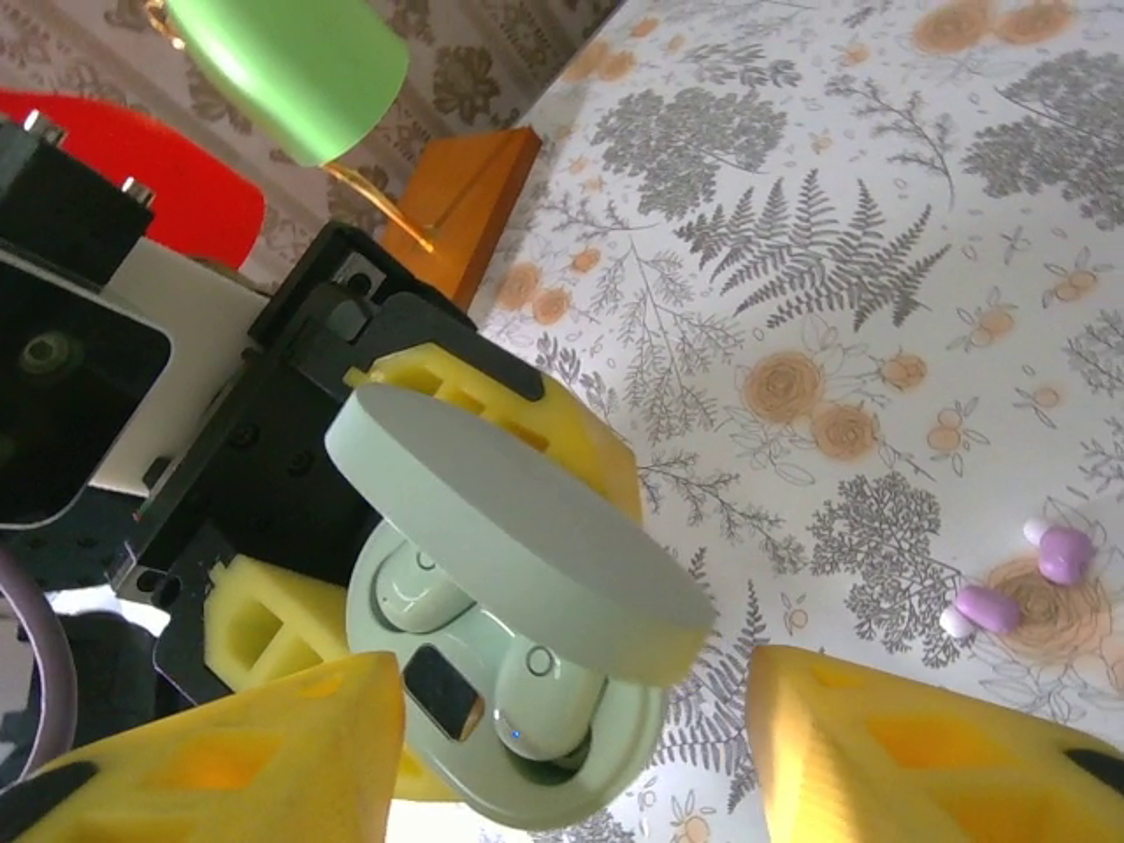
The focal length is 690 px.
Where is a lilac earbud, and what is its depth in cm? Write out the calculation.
Location: (1066, 552)
Opposite edges: (1048, 579), (1063, 527)
Size in pixels = √((1063 − 1048)² + (579 − 527)²) = 54 px
Physical size ≈ 2.0 cm
Distance from the camera = focal length × physical size / size in pixels = 690 × 2.0 / 54 = 25.6 cm
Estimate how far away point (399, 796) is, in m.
0.110
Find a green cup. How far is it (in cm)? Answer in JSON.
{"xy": [313, 69], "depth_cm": 30.8}
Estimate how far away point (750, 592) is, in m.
0.320
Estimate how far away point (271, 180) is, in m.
0.576
